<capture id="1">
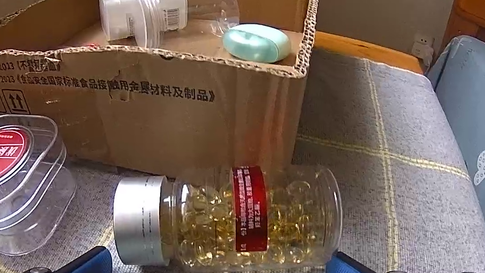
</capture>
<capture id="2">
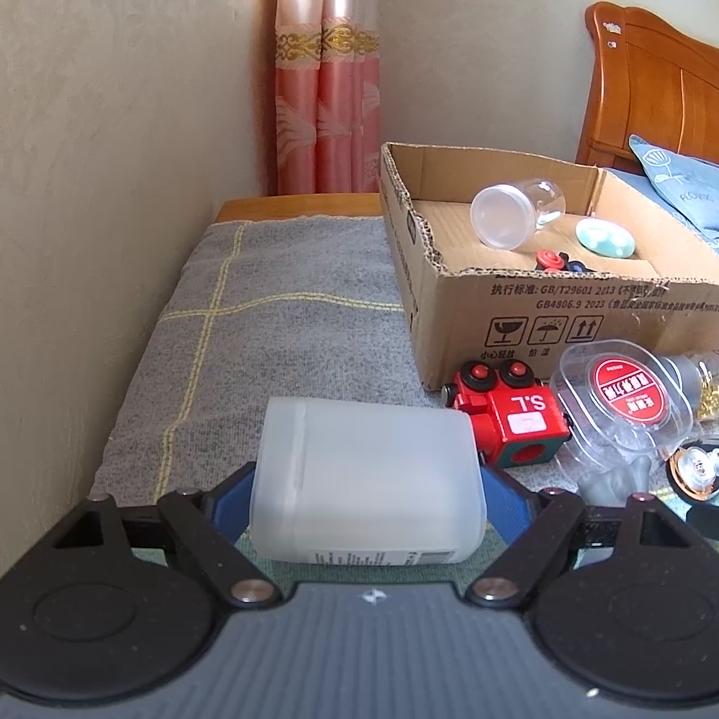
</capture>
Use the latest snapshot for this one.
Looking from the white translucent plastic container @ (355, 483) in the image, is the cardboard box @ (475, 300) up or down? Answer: up
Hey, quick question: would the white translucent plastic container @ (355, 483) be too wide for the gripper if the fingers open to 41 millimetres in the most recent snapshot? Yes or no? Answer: yes
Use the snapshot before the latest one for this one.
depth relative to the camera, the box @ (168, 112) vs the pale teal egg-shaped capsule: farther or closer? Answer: closer
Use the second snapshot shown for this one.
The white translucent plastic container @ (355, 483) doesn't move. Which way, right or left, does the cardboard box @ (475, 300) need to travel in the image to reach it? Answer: left
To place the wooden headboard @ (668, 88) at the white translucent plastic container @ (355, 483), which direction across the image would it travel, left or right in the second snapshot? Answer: left
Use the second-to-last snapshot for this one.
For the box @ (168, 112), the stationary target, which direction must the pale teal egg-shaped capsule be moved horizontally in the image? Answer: left
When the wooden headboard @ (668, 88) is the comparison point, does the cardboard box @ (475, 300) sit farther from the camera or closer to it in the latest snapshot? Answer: closer
